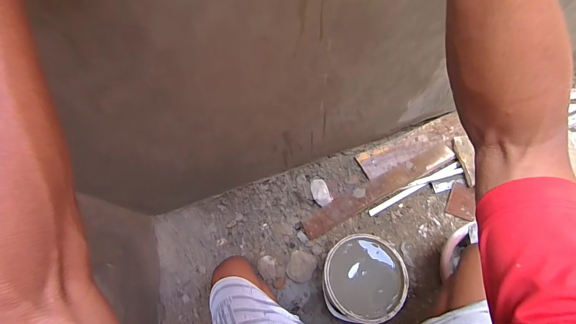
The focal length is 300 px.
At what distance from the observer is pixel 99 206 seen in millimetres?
663

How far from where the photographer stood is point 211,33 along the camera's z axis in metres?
0.362

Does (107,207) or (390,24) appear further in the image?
(107,207)

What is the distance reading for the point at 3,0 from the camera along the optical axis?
0.179 m

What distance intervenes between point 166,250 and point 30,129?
0.766 metres

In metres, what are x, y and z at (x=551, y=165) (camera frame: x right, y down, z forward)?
(0.217, 0.003, 0.244)

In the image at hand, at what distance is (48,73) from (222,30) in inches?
8.11

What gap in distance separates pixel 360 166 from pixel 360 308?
407 mm

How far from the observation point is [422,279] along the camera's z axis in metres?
0.789

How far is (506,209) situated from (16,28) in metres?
0.377

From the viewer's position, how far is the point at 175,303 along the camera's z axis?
816mm

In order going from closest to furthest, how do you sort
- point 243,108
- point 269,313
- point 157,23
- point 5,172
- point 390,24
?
point 5,172, point 157,23, point 390,24, point 243,108, point 269,313

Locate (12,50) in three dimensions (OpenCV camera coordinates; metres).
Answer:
(-0.168, -0.068, 0.181)

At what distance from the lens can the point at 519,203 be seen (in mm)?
239

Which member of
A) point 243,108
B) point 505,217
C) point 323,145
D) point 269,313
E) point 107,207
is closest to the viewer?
point 505,217

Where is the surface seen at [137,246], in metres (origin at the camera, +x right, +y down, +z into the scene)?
(-0.387, 0.218, 0.764)

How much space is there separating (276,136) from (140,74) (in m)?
0.346

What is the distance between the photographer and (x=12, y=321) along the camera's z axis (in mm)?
159

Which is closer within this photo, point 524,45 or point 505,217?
point 524,45

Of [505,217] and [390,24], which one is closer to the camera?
[505,217]

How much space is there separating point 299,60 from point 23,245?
16.00 inches

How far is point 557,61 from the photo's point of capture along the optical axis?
0.221 meters

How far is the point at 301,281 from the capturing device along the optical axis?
804mm
